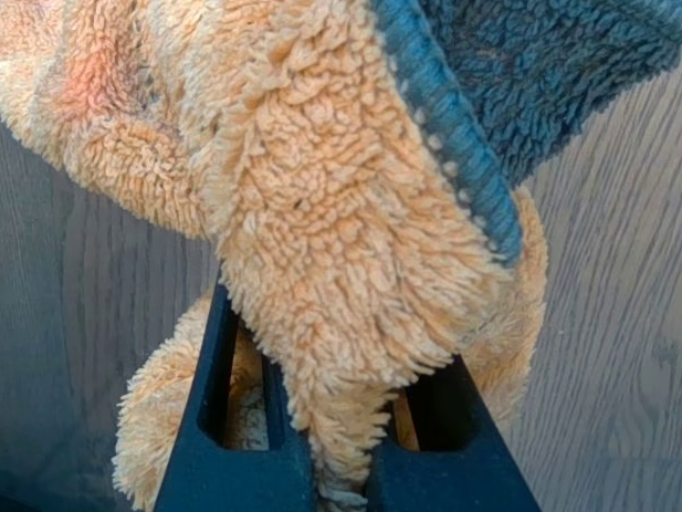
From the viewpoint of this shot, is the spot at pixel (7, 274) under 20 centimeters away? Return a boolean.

False

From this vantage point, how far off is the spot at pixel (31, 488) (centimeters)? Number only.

49.8

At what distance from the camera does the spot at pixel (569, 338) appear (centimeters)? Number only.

45.4

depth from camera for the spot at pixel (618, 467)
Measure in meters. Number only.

0.498

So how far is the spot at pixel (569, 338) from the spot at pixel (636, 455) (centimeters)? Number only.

10.6

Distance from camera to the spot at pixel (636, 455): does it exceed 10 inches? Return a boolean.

True

